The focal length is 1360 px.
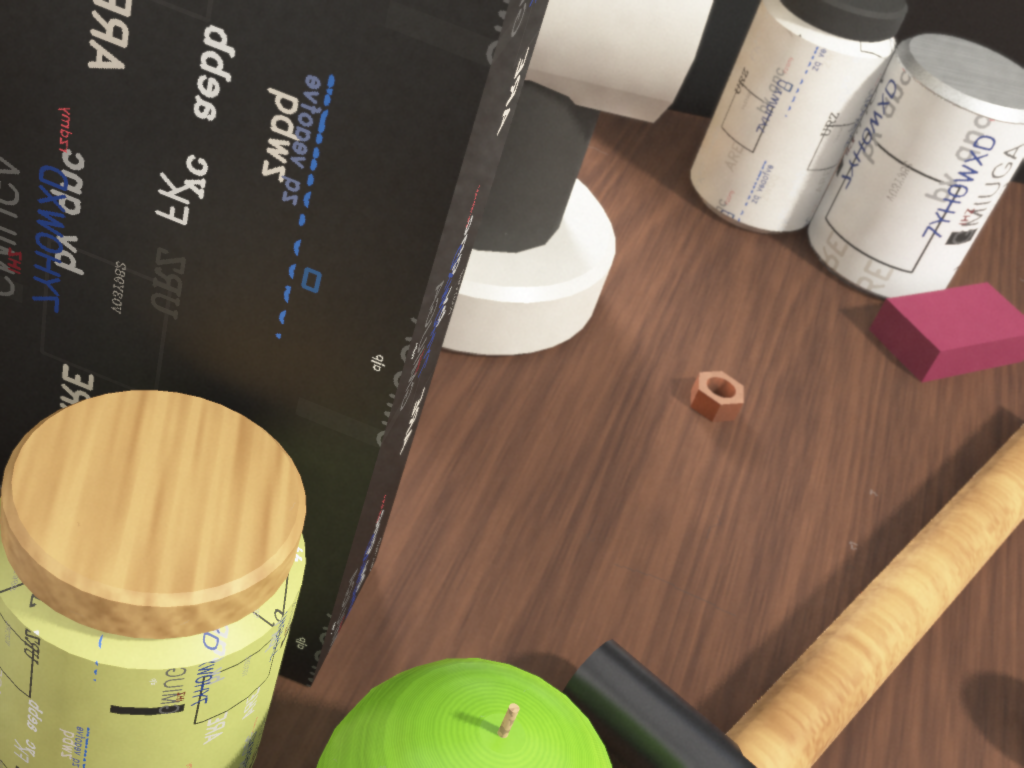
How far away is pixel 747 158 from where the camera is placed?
65.2 cm

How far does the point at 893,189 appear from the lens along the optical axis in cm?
62.7

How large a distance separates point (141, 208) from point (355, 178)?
56 millimetres

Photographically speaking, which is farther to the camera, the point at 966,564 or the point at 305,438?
the point at 966,564

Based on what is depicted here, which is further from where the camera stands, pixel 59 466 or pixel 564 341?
pixel 564 341

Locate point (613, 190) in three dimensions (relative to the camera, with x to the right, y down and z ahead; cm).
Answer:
(5.0, -9.6, 67.2)

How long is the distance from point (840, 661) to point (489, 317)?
0.186 m

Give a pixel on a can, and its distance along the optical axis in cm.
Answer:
[922,168], 61.5 cm

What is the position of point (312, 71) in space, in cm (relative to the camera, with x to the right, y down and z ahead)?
(-4.2, -6.6, 28.5)

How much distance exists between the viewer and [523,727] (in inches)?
12.74

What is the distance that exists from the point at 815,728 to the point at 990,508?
149 mm

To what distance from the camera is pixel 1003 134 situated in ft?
1.970

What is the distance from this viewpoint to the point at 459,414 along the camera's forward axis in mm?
515

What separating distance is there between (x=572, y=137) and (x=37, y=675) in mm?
294

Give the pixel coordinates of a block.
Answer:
[951, 331]

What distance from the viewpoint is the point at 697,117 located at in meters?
0.758

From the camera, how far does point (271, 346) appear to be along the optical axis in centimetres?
33.2

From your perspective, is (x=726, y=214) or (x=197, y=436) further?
(x=726, y=214)

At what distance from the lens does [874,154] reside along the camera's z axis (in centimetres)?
63.0
